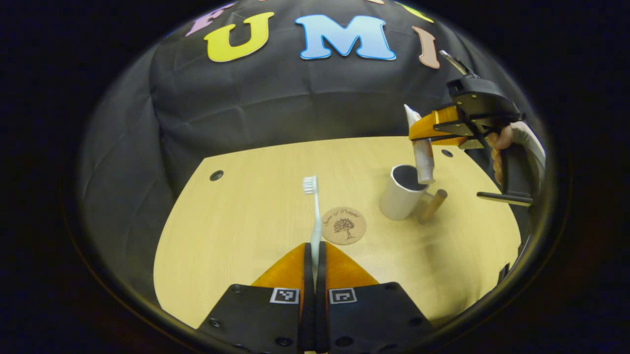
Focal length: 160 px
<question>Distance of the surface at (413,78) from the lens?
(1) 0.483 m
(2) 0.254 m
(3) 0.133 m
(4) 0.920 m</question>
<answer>(1) 0.483 m</answer>
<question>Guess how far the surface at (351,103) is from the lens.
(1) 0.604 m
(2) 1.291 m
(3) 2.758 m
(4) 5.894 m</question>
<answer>(1) 0.604 m</answer>
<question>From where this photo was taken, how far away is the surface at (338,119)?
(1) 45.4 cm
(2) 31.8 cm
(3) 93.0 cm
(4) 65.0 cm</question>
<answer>(4) 65.0 cm</answer>
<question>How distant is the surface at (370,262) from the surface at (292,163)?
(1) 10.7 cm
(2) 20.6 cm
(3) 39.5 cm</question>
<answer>(3) 39.5 cm</answer>
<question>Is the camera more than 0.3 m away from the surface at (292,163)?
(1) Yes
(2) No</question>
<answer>(1) Yes</answer>
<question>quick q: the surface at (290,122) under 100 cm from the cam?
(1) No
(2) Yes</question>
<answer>(2) Yes</answer>
